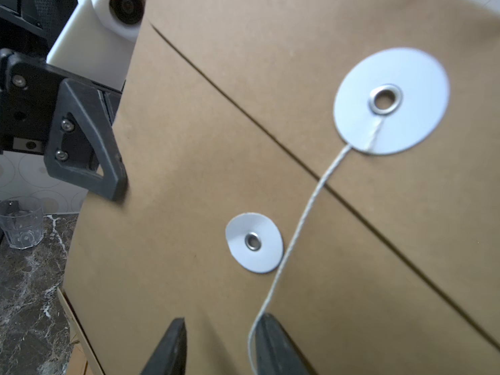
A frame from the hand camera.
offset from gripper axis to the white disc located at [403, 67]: 48 mm to the right / 90 mm up
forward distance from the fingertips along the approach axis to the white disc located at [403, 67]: 7 mm
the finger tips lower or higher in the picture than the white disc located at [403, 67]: lower
